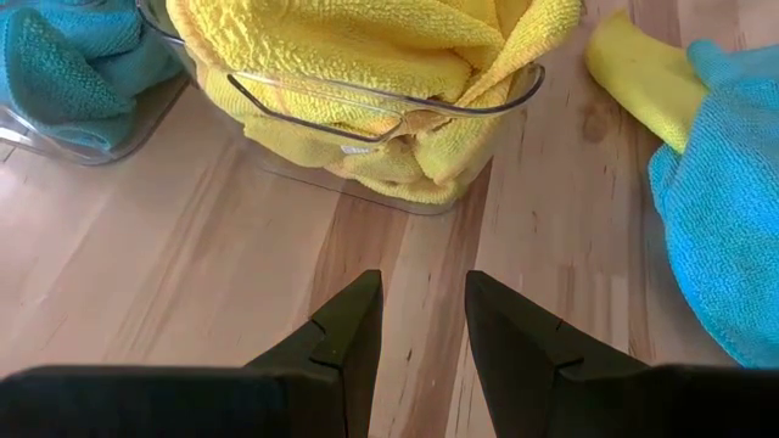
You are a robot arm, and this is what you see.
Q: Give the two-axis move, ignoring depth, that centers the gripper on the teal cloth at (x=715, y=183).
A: 15.6 cm to the right, 0.6 cm up
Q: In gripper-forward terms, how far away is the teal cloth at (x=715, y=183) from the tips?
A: 10.0 cm
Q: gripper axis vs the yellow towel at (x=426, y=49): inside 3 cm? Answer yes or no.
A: no
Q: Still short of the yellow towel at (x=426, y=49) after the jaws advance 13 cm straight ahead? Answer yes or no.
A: no
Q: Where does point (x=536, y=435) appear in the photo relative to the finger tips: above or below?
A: below
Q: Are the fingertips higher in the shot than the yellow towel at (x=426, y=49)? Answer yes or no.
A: no
